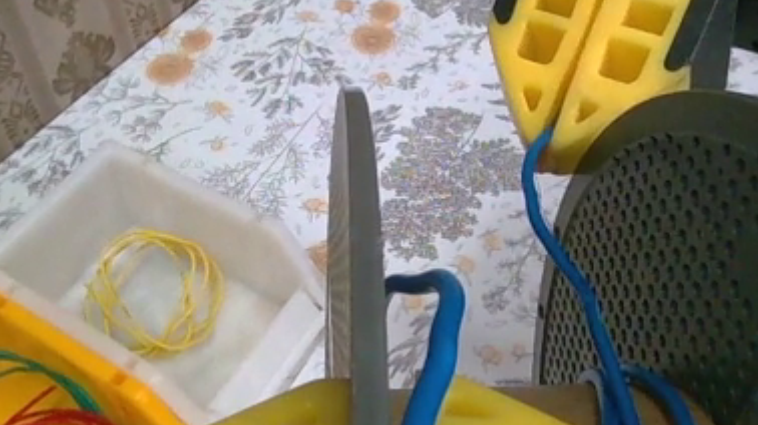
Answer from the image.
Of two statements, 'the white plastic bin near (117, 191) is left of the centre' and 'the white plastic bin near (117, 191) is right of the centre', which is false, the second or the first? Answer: the second
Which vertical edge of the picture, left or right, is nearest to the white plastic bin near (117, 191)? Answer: left
